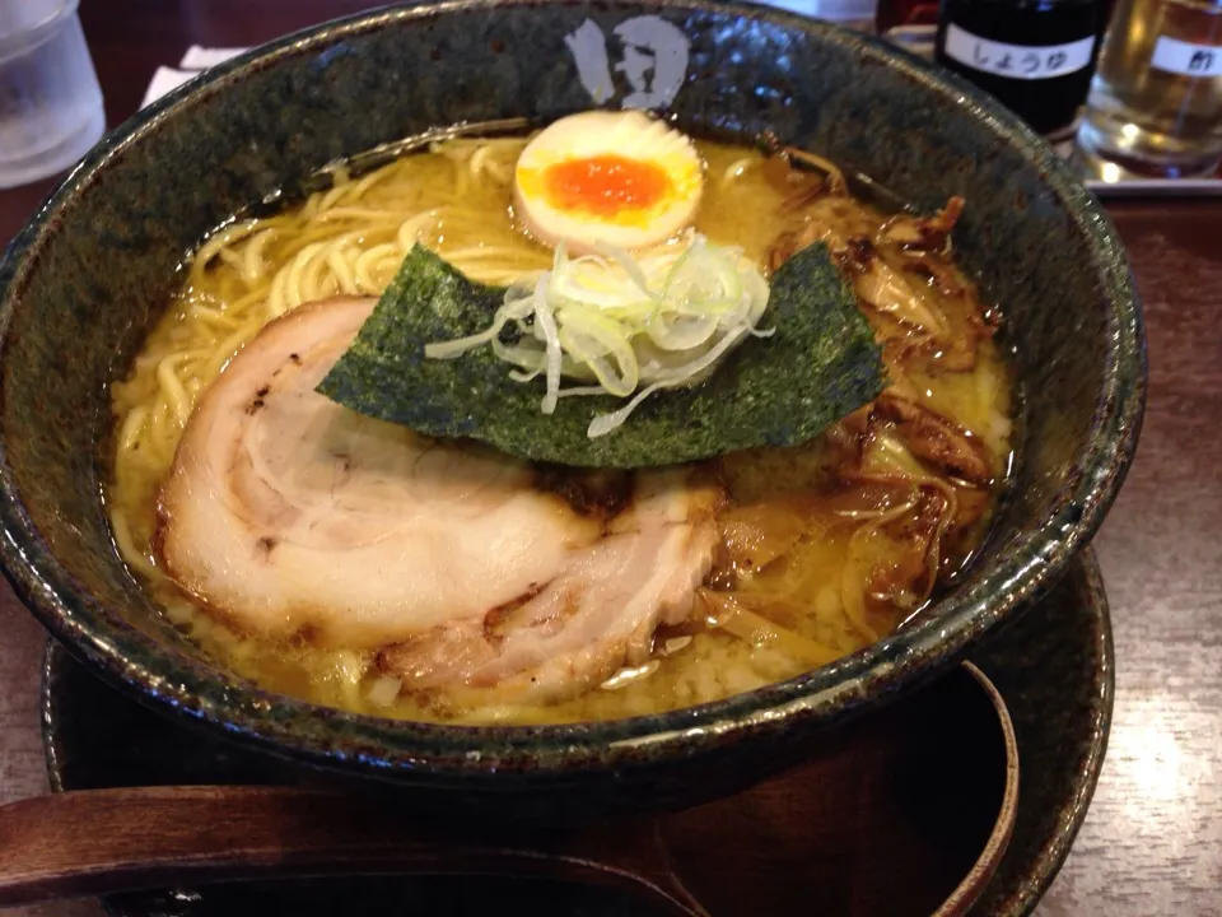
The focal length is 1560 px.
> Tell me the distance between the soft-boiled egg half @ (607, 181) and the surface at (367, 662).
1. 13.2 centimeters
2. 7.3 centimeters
1
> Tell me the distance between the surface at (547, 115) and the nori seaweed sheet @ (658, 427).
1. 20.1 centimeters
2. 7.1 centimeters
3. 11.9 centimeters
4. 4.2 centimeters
3
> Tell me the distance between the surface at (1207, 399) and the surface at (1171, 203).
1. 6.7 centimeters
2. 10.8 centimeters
1
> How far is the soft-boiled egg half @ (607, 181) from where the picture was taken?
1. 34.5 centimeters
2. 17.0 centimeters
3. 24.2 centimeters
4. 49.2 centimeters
1
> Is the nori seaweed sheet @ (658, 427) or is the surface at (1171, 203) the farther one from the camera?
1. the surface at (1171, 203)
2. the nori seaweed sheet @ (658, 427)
1
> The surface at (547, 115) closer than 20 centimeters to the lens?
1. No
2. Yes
1
